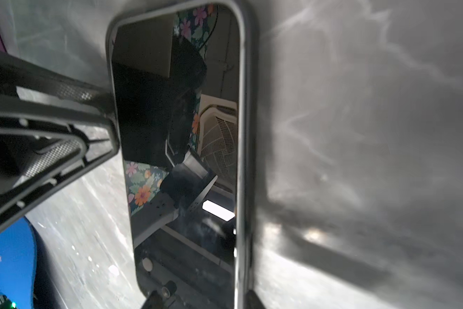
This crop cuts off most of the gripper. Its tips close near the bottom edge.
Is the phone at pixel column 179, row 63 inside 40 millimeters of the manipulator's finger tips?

no

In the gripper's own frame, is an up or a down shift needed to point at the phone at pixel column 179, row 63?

up

